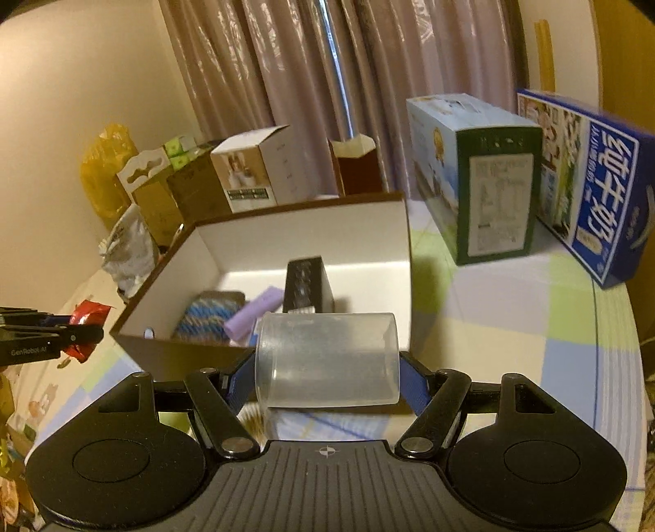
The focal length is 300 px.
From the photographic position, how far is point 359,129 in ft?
4.242

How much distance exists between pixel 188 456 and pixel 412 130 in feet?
1.945

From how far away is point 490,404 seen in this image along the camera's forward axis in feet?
0.260

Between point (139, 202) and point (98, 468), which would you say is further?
point (139, 202)

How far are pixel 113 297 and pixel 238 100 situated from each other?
127.1 cm

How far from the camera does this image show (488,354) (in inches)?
12.11

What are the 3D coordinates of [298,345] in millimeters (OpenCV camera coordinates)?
(-12, 27, 132)

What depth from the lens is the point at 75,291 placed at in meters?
1.302

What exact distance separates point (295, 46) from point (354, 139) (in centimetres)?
106.8

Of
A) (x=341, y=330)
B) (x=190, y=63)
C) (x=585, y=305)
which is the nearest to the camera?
(x=341, y=330)

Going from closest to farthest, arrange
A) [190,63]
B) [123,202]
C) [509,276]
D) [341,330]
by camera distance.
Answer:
[341,330] < [509,276] < [123,202] < [190,63]

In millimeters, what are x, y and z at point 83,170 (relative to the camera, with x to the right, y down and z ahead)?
(-1245, -575, 1118)

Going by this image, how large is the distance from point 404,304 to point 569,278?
0.856ft

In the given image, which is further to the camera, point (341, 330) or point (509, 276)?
point (509, 276)

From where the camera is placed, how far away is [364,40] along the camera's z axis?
1003mm

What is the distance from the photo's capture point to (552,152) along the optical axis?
1.161ft

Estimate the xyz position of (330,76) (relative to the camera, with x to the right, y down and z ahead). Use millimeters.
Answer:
(14, -938, 1162)

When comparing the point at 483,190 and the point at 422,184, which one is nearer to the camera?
the point at 483,190

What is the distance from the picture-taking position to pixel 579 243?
348mm

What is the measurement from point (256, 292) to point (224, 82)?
5.256 feet

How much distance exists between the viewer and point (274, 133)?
552 mm

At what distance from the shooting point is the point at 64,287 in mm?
1239

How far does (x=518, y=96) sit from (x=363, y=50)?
952 mm
